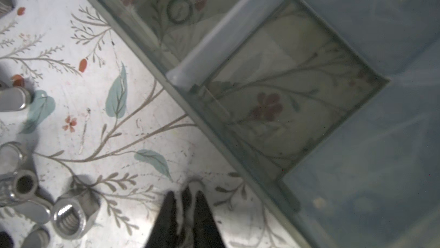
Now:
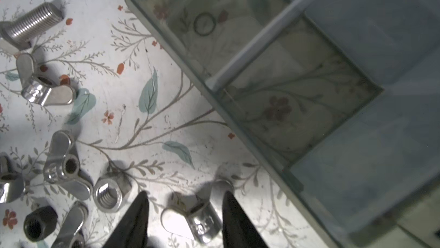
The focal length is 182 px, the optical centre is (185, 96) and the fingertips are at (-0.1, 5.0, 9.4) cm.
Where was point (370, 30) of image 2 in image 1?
[371, 10]
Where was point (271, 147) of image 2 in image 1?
[261, 153]
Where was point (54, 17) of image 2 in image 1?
[0, 6]
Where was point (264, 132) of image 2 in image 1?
[251, 135]
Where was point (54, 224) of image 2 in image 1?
out of view
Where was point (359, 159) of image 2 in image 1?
[362, 163]
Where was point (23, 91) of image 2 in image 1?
out of view
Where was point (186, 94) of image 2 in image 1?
[160, 94]
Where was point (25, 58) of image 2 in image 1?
out of view
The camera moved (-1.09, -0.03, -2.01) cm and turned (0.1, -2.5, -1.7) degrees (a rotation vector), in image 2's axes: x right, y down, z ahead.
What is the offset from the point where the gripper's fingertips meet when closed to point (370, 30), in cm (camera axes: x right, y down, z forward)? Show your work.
Match in image 1: (371, 10)
Lens distortion: small
Corrected for the turn = (371, 10) rotated by (-0.1, 2.5, 1.7) degrees = (390, 12)
Parallax in x = 390 - 370 = 20 px
Pixels from centre = 390 - 185 = 205 px
Depth = (focal length × move right - pixels from centre × move ahead) / parallax = (182 × (-1.09) - 205 × (-2.01)) / 20 = (-198.38 - (-412.05)) / 20 = 213.67 / 20 = 10.7 cm
Right of the camera ≈ 10.9 cm
Down from the camera ≈ -3.6 cm
From the fingertips = (right, down, depth) - fingertips = (10.9, -3.6, 10.7) - (-0.1, 5.0, 9.4) = (11.0, -8.6, 1.3) cm
Would the fingertips close on that exact spot? no
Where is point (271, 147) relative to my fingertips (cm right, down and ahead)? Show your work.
Match in image 1: (261, 153)
Lens distortion: small
Corrected for the turn = (261, 153) rotated by (-0.1, 2.5, 1.7) degrees = (269, 157)
Parallax in y = 157 - 147 = 10 px
Pixels from centre = 157 - 96 = 61 px
Depth = (focal length × move down - pixels from centre × move ahead) / parallax = (182 × (-0.03) - 61 × (-2.01)) / 10 = (-5.46 - (-122.61)) / 10 = 117.15 / 10 = 11.7 cm
Right of the camera ≈ 5.6 cm
Down from the camera ≈ 3.1 cm
From the fingertips = (right, down, depth) - fingertips = (5.6, 3.1, 11.7) - (-0.1, 5.0, 9.4) = (5.7, -1.9, 2.3) cm
Would the fingertips close on that exact spot? no
